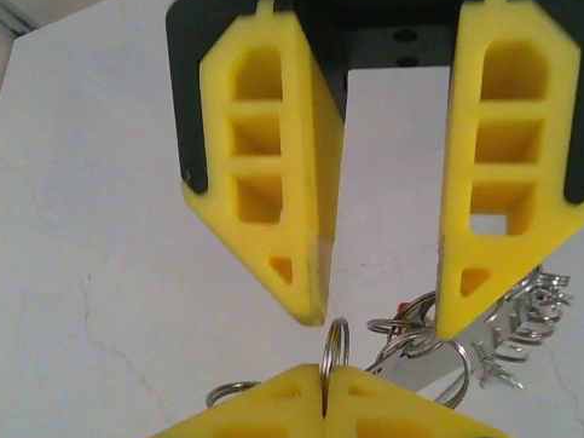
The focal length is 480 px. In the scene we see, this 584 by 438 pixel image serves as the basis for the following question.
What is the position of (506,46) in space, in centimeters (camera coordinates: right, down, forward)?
(3.7, -3.0, 8.0)

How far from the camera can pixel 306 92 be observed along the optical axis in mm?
91

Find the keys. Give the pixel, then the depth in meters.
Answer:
(525,312), 0.286 meters

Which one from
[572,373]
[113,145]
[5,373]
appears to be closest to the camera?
[572,373]

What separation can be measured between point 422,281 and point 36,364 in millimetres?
374

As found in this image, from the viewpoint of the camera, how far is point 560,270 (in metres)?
0.300

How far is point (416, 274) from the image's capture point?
0.341 m

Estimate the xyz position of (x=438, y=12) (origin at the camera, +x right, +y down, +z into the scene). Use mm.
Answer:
(36, -51, 116)

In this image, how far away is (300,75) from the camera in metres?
0.090

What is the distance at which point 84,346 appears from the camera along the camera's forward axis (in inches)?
17.72

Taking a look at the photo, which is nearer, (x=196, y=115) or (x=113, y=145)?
(x=196, y=115)

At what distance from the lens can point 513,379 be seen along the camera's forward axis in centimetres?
29.0

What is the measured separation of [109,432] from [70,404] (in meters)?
0.054

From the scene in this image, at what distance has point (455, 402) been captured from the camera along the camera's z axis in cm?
29.2

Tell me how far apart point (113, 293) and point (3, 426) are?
0.521 ft

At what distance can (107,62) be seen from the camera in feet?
1.984

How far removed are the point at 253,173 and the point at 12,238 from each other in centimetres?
55.4

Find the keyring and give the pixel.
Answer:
(335, 343)

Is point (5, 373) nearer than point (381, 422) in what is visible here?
No
